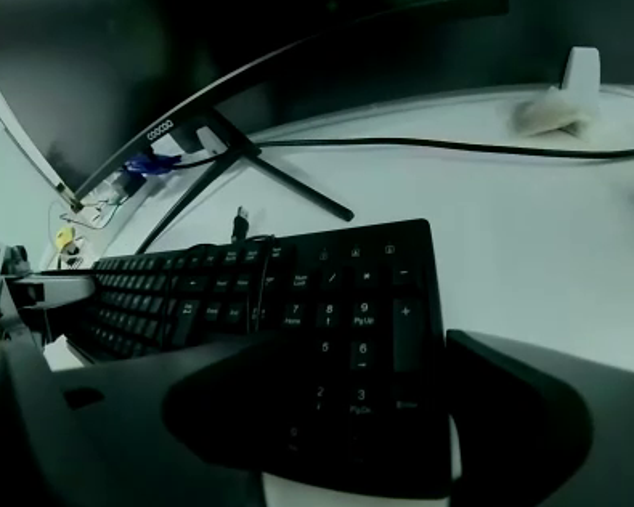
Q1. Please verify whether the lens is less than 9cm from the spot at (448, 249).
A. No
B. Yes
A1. A. No

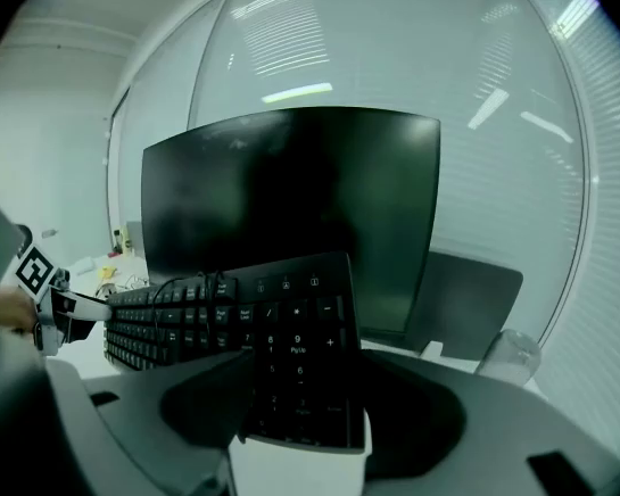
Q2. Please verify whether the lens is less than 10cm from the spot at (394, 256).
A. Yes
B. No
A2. B. No

